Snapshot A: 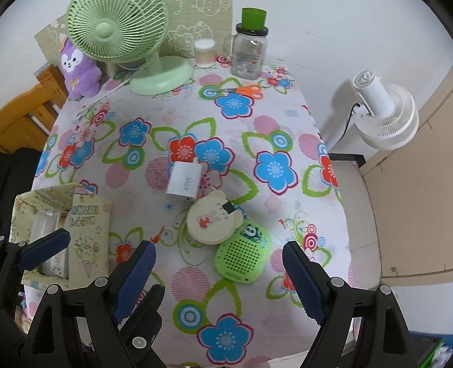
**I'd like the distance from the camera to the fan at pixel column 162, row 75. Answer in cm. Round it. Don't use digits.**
thirty-nine centimetres

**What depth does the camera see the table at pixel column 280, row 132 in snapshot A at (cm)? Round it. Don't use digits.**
thirty-five centimetres

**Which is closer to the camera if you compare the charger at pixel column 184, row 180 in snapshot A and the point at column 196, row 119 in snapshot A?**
the charger at pixel column 184, row 180 in snapshot A

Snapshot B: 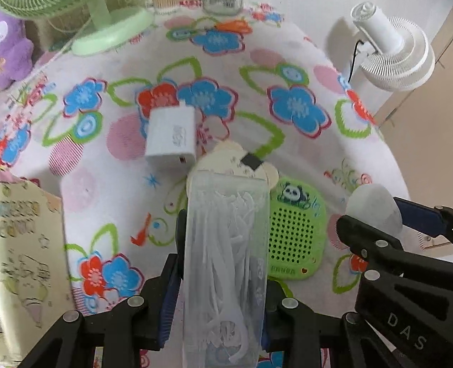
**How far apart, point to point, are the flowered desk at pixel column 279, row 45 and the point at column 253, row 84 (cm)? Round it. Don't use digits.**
twelve centimetres

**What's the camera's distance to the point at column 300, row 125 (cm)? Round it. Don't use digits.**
twenty-four centimetres

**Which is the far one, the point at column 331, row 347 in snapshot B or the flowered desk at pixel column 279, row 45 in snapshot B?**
the flowered desk at pixel column 279, row 45 in snapshot B

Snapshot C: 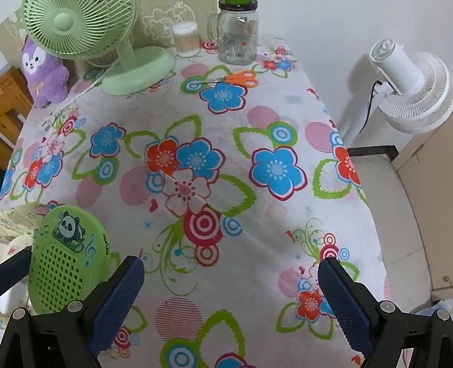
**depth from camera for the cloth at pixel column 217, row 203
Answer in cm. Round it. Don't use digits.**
twenty-nine centimetres

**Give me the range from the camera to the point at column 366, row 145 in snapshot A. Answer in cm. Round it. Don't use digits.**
ninety-nine centimetres

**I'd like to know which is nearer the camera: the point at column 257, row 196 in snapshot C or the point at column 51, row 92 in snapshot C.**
the point at column 257, row 196 in snapshot C

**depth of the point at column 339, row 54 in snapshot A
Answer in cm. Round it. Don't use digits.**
forty-four centimetres

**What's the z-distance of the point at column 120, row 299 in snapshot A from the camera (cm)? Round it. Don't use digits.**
six centimetres

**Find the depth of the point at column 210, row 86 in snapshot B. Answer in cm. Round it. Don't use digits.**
twenty-five centimetres

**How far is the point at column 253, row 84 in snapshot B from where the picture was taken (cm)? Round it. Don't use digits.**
twenty-six centimetres

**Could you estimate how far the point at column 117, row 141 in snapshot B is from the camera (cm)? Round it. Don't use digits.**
twenty-two centimetres

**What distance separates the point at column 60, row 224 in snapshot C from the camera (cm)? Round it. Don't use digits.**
twelve centimetres

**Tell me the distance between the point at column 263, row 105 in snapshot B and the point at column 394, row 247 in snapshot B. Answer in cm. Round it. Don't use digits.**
twenty-one centimetres

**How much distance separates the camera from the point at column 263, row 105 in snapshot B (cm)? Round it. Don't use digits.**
twenty-four centimetres

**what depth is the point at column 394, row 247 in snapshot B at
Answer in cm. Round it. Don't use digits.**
eight centimetres

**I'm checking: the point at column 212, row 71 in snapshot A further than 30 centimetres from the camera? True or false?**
true

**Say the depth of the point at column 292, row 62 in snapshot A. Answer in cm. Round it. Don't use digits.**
fifty centimetres

